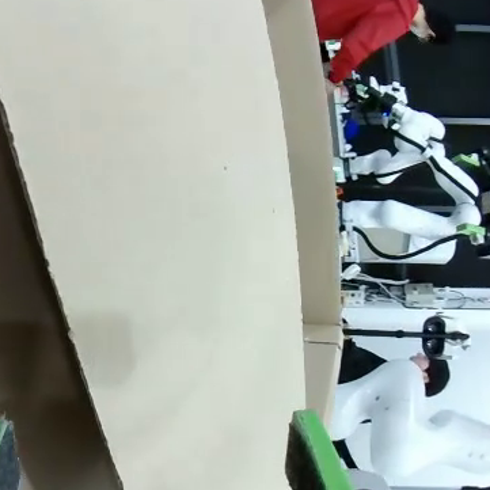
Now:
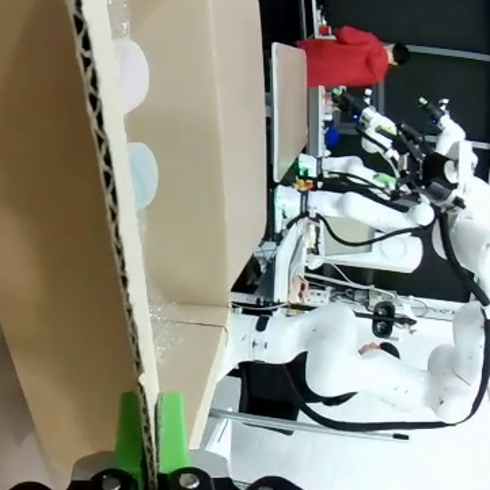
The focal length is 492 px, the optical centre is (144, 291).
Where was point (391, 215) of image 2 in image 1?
[434, 221]
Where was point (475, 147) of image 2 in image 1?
out of view
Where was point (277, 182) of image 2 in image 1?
hidden
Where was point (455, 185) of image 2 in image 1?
out of view
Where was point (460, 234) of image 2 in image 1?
out of view
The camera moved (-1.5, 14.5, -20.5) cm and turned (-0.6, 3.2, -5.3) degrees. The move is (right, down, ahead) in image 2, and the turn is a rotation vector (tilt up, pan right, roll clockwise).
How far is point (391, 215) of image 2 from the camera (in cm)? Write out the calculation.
Same point in image 1: (434, 221)
Lens distortion: too large to triangulate
Depth ≈ 198.3 cm
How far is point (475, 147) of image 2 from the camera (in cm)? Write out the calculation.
Same point in image 1: out of view, so can't triangulate
Depth ≈ 384.3 cm
